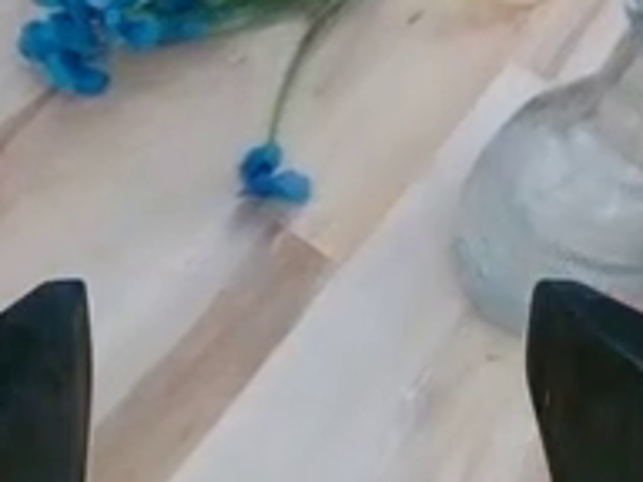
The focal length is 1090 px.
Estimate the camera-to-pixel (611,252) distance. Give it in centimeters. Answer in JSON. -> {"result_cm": 36.3}
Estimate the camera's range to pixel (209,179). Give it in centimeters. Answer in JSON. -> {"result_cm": 41.1}
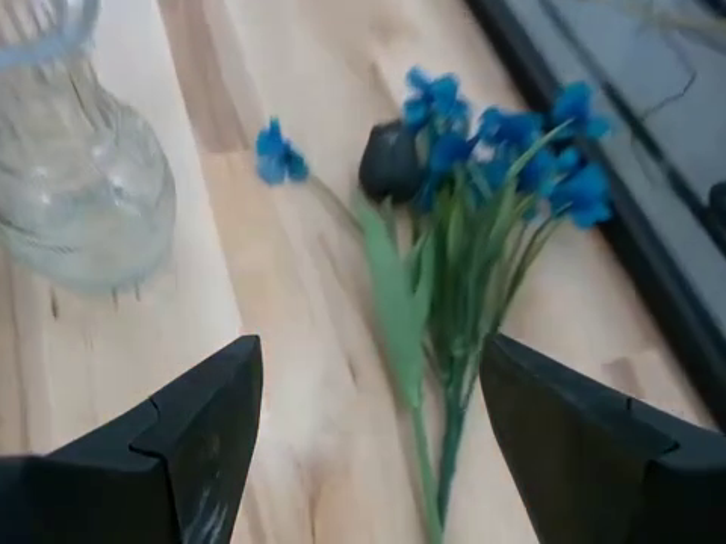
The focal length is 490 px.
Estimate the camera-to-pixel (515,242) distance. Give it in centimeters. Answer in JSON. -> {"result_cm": 27.9}
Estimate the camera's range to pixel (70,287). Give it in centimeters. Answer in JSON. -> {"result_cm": 22.3}
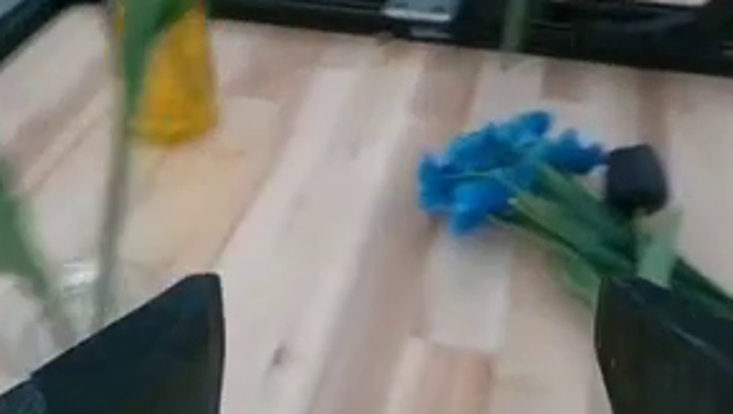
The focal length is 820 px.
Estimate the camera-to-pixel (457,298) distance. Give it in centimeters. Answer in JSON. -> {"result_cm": 43.7}
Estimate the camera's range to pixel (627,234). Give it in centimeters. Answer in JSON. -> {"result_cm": 45.0}
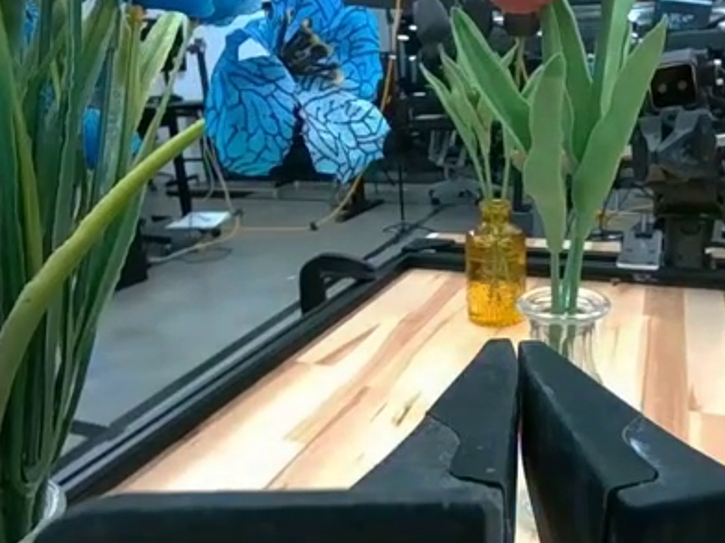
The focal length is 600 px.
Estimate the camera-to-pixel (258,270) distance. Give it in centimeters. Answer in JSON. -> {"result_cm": 403.3}
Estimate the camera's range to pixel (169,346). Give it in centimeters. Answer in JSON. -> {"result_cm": 301.8}
